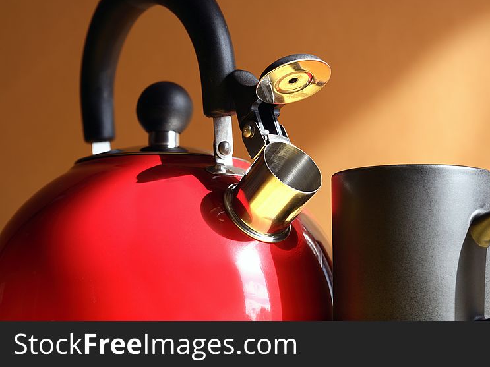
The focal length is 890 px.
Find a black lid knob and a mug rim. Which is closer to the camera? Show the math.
Black lid knob: pixel (164, 107), depth ≈ 54.5 cm
Mug rim: pixel (415, 167), depth ≈ 43.1 cm
Comparison: 43.1 < 54.5
Closer to the camera: mug rim
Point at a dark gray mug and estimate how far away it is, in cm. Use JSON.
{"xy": [427, 246], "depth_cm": 42.6}
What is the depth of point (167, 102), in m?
0.55
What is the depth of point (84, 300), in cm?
43.3
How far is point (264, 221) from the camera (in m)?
0.46
